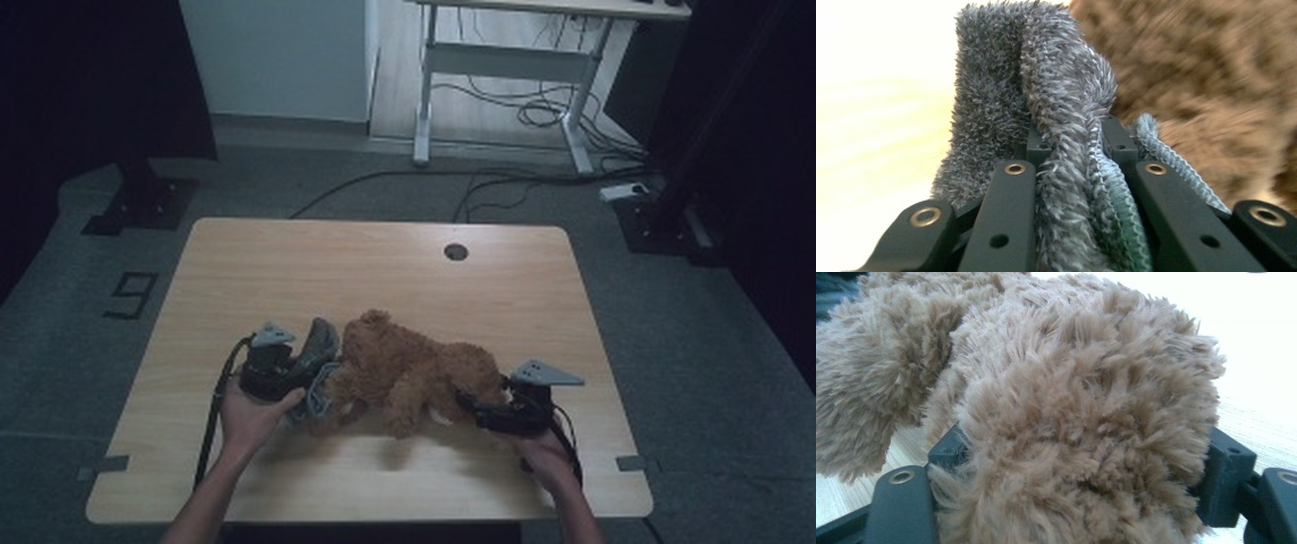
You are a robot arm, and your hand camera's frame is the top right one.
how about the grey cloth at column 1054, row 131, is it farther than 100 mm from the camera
No.
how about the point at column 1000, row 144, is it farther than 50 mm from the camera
Yes.
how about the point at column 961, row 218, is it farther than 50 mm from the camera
Yes.
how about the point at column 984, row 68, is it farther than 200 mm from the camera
No.
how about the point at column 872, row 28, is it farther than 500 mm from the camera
No.
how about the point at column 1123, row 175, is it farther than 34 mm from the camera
Yes.
